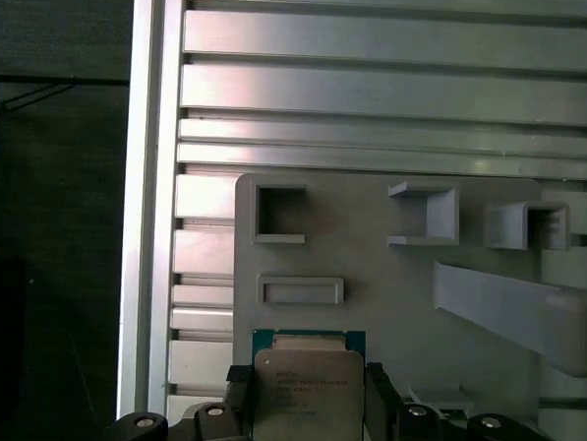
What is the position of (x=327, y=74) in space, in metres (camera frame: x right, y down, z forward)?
(0.025, -0.106, 0.284)

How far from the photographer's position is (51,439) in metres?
1.093

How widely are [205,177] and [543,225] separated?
229 mm

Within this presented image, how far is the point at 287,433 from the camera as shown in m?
0.148

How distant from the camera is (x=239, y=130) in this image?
28.3 cm

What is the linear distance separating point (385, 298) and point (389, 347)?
0.114 ft

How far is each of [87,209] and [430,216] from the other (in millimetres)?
1095

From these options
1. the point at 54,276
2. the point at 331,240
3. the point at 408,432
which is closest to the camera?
the point at 408,432

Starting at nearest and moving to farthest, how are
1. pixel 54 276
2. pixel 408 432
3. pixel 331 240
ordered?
pixel 408 432 < pixel 331 240 < pixel 54 276

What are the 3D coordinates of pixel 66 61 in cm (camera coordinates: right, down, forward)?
(-67.2, -47.0, 113.6)

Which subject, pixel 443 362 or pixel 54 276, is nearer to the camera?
pixel 443 362

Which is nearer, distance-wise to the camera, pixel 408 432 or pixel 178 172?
pixel 408 432

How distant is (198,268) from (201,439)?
190mm

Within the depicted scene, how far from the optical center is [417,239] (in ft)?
0.778

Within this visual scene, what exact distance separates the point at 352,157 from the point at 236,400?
0.654 feet

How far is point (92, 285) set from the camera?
3.624 feet

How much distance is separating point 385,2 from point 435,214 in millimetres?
159

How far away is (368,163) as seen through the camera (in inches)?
11.17

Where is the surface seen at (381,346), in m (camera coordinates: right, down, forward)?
(0.061, 0.088, 0.274)

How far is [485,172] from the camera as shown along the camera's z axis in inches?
11.23

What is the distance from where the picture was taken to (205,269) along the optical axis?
27.9cm

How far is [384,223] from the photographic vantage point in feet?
0.905

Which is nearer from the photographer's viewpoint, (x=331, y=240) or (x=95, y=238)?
(x=331, y=240)
